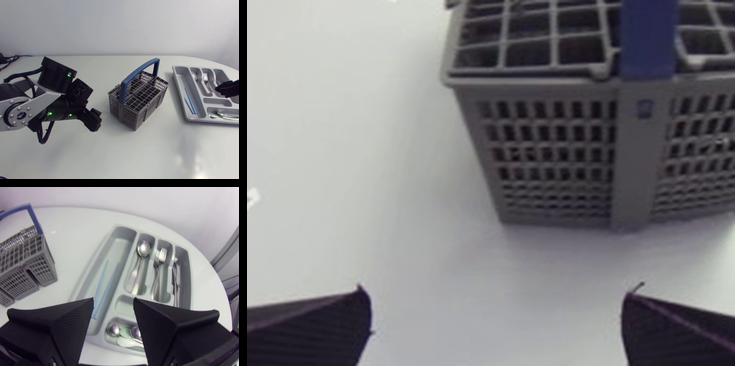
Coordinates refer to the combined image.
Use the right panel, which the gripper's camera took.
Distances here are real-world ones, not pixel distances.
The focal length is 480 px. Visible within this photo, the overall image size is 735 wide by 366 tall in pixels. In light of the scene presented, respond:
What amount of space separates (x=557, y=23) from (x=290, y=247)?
0.218m

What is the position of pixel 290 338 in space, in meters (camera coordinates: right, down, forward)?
(-0.033, 0.025, 0.071)

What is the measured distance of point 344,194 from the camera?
11.99 inches

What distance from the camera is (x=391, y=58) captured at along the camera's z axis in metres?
0.372

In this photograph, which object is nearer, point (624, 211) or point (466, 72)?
point (466, 72)

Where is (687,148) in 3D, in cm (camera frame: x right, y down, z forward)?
(8.6, -1.5, 19.7)

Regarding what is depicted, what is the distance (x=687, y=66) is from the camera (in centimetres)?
15.7

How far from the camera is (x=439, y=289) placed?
0.841 ft

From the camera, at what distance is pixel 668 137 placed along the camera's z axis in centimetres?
18.8

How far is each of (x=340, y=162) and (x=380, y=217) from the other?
59 mm

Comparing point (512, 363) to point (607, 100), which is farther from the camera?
point (512, 363)

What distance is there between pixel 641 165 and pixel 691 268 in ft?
0.247

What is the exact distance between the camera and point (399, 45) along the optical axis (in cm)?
37.9

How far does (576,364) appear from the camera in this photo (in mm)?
220

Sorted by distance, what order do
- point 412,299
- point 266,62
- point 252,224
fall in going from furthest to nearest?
point 266,62, point 252,224, point 412,299

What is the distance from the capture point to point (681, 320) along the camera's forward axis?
7.5 cm

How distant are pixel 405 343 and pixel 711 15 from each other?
216 millimetres
